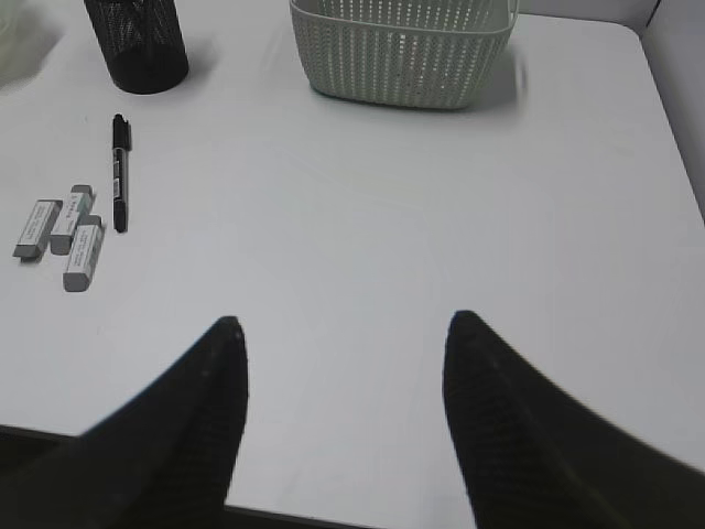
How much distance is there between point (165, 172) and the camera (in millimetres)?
471

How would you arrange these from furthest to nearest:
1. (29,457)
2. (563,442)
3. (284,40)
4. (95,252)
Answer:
(284,40) > (95,252) > (29,457) > (563,442)

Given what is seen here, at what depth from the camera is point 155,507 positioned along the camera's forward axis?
0.216 ft

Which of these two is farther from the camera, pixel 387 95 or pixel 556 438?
pixel 387 95

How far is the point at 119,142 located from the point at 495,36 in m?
0.340

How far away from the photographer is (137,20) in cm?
48.7

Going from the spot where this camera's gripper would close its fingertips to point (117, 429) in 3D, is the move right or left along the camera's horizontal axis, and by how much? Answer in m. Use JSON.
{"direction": "left", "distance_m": 0.032}

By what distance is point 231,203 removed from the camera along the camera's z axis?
0.452 metres

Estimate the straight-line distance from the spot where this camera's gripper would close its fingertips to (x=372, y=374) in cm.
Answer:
24.9

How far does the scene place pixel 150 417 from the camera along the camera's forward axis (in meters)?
0.079

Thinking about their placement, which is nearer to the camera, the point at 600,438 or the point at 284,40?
the point at 600,438

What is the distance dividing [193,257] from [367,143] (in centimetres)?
19.2

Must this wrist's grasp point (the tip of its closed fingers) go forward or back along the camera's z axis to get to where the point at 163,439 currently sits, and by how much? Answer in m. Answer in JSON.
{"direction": "back", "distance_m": 0.048}

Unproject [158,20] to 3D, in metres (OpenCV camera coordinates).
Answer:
(-0.180, -0.205, 0.499)

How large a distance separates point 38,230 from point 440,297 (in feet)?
1.009

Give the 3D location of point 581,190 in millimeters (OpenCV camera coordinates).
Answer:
(198, -47, 475)

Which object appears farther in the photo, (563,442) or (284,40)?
(284,40)

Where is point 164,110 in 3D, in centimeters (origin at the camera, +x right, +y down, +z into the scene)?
(-18.2, -12.8, 52.2)

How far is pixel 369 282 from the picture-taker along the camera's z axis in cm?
40.7

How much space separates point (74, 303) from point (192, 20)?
14.88 inches

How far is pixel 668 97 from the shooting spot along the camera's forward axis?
58.5 cm

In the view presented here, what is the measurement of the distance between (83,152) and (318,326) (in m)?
0.276

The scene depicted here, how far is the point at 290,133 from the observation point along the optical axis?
1.666 feet

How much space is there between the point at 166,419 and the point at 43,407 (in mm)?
322

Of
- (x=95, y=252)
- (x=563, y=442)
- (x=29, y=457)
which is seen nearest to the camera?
(x=563, y=442)

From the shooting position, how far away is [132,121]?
510mm

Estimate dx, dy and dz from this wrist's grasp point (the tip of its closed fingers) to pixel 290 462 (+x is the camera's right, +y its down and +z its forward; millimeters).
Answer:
(-38, 106, 205)
